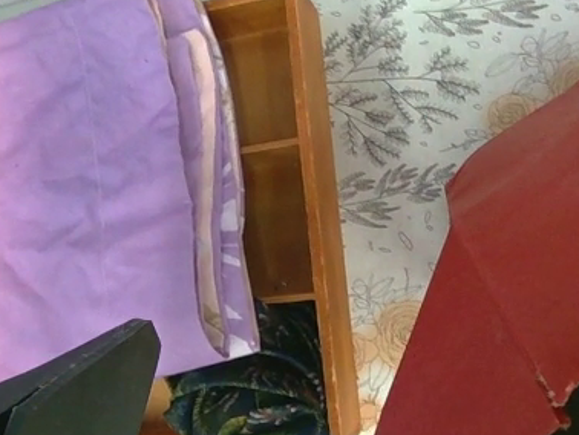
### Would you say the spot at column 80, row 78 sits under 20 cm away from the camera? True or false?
False

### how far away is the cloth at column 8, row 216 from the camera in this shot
33.5 cm

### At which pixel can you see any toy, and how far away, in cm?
Not in frame

